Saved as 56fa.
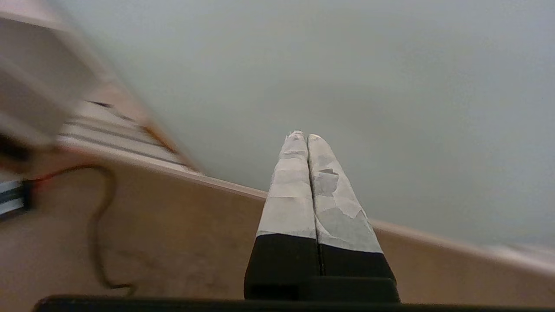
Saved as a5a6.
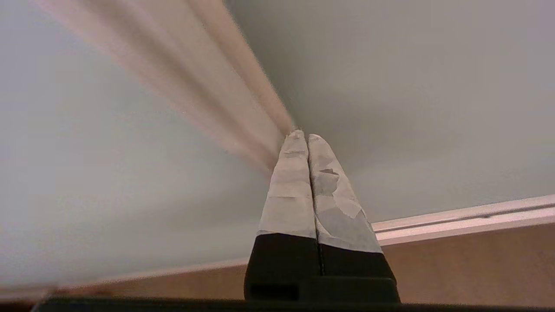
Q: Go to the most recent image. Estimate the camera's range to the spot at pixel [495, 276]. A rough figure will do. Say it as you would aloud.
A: sixty-six centimetres
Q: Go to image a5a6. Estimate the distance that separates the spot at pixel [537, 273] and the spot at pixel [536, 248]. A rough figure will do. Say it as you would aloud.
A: six centimetres
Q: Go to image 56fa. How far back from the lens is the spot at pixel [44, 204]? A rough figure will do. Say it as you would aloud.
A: eighty-eight centimetres
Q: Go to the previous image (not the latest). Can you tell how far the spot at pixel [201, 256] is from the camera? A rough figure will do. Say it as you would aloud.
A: eighty-three centimetres
